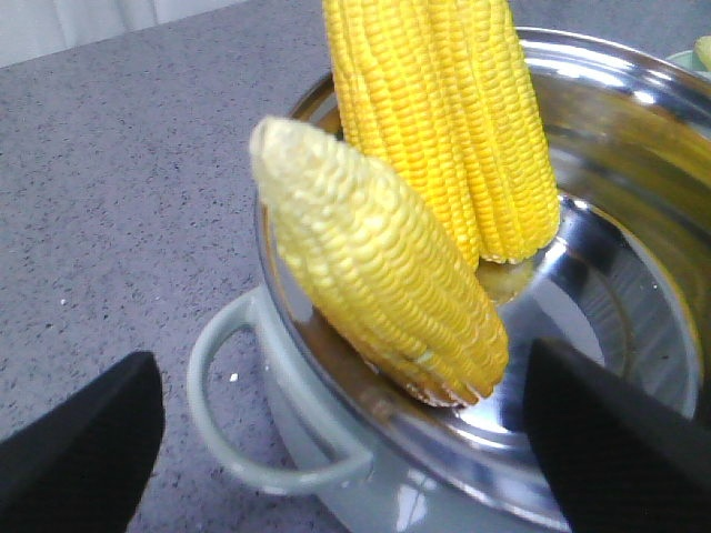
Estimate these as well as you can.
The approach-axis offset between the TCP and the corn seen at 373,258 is 3 cm.
